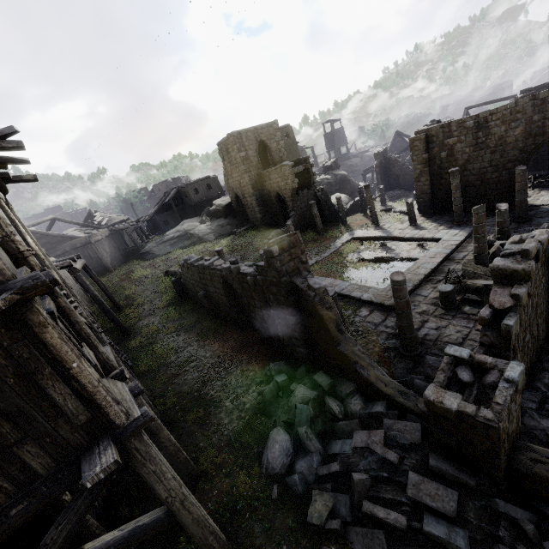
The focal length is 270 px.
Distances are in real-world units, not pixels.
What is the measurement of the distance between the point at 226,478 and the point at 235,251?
20746 mm

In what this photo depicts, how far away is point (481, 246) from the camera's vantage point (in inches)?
517

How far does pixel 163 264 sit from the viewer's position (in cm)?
2770

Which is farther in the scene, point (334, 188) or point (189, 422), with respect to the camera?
point (334, 188)

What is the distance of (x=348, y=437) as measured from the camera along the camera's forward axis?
7.53 m

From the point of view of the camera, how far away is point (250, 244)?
89.7ft

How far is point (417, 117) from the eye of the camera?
262 ft

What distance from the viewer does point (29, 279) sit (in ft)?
12.5

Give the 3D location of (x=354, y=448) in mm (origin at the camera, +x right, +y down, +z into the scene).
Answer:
(2098, 4543, 7180)

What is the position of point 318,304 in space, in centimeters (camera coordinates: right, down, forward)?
(135, 91, 841)

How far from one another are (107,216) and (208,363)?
115 ft

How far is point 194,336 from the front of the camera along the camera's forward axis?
16.0 m

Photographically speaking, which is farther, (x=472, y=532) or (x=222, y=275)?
(x=222, y=275)

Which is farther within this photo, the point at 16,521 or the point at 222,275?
the point at 222,275

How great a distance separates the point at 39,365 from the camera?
157 inches

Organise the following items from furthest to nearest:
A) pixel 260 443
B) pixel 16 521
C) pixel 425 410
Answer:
pixel 260 443, pixel 425 410, pixel 16 521

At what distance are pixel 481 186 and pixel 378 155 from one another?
16.9 metres

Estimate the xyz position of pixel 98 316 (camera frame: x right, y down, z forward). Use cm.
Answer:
(-1411, 340, 2197)

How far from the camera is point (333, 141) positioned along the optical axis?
205 feet

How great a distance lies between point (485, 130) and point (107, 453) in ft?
84.2

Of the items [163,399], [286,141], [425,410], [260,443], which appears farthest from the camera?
[286,141]

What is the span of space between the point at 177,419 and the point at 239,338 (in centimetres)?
506

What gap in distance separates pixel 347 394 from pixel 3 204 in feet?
35.1
